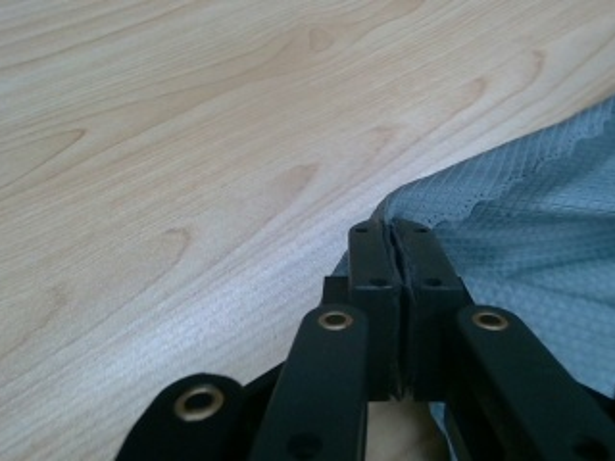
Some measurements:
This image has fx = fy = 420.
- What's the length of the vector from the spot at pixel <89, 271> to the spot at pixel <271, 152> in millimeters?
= 75
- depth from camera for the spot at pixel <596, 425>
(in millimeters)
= 47
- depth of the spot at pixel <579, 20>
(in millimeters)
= 185
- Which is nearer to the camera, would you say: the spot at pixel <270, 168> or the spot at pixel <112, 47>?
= spot at pixel <270, 168>
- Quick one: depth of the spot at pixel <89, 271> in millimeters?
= 144
